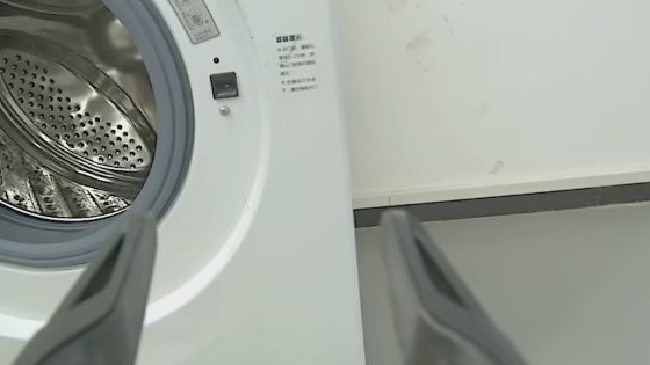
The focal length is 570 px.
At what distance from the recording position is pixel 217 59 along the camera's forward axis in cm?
47.4

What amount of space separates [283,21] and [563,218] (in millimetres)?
890

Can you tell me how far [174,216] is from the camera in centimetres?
53.7

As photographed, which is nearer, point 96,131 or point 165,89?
point 165,89

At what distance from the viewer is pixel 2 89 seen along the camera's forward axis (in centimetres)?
85.7

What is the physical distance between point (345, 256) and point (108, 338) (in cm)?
45.7

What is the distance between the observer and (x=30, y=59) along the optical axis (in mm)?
841

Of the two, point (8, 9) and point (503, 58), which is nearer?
point (8, 9)

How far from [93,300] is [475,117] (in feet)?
3.543

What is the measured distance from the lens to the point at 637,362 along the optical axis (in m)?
0.808

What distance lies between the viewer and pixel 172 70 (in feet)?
1.569

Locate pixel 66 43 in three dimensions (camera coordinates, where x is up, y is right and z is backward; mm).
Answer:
(211, -390, -832)

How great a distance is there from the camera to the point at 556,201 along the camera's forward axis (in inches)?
46.42

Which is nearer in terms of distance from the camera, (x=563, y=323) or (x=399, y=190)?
(x=563, y=323)

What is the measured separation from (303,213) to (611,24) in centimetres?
78.2

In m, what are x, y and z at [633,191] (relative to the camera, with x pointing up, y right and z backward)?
(-0.018, 0.586, -1.170)

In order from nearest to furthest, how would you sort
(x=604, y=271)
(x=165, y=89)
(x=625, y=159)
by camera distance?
(x=165, y=89), (x=604, y=271), (x=625, y=159)

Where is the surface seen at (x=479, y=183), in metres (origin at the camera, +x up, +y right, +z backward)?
(-0.002, 0.297, -1.166)

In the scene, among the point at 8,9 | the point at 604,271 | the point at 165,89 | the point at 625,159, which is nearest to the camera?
the point at 165,89

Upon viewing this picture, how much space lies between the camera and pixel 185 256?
55.5 cm

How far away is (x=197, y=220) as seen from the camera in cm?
53.9

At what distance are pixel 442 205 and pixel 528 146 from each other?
0.193m

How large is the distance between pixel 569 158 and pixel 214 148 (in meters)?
0.842
